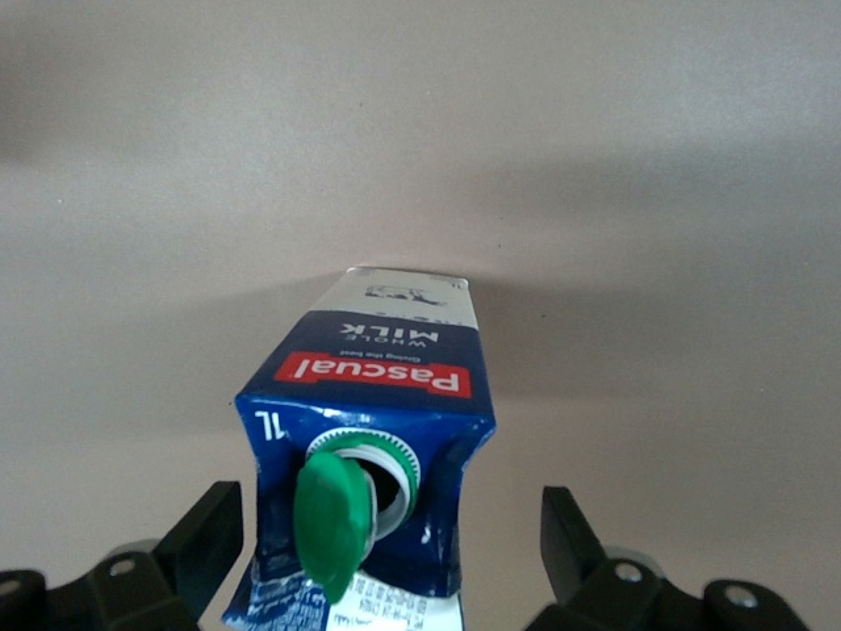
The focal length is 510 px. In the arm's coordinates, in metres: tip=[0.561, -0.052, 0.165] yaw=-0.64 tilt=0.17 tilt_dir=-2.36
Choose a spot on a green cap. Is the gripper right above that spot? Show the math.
Green cap: at (334, 509)
Going straight down, the gripper lands at: (392, 513)
Gap right in the picture ≈ -0.011 m
Gap up in the picture ≈ 0.026 m
Picture right, in the arm's axes = (cos(yaw), sin(yaw)) = (cos(-0.64), sin(-0.64)) = (0.802, -0.597)
Picture up, in the arm's axes = (-sin(yaw), cos(yaw)) = (0.597, 0.802)
Move = gap right × picture right + gap up × picture up = -0.011 × (0.802, -0.597) + 0.026 × (0.597, 0.802) = (0.007, 0.027) m
Goal = tip + move = (0.561, -0.052) + (0.007, 0.027) = (0.568, -0.025) m
Length of the move = √(0.007² + 0.027²) = 0.028 m
Lined up (within 0.02 m)? 0.028 ≥ 0.02, so no
